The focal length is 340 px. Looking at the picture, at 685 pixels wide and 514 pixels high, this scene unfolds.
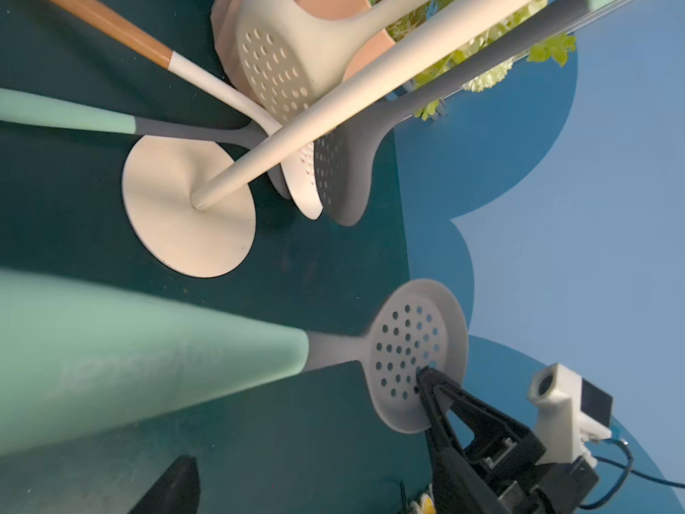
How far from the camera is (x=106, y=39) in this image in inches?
11.08

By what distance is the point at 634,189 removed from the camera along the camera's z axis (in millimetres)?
529

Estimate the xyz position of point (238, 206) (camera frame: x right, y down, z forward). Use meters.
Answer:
(-0.112, -0.049, 0.358)

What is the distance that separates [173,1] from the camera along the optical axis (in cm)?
34.3

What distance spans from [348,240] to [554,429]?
330 millimetres

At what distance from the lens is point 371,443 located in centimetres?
48.1

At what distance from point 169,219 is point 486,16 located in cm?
26.6

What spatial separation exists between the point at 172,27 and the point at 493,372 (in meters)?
0.647

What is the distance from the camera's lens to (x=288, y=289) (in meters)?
0.402

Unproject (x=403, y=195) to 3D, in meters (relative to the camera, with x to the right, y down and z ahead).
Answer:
(0.124, -0.118, 0.734)

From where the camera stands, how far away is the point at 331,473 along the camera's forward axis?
40.9 cm

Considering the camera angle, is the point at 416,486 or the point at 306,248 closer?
the point at 306,248

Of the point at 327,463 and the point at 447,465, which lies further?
the point at 327,463

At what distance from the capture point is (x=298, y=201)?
377 mm

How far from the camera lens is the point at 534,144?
60.7 centimetres

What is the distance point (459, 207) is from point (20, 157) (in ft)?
2.054

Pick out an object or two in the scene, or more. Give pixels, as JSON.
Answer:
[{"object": "handle", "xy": [44, 355]}]

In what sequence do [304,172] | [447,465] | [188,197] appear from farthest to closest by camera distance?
[304,172] → [188,197] → [447,465]
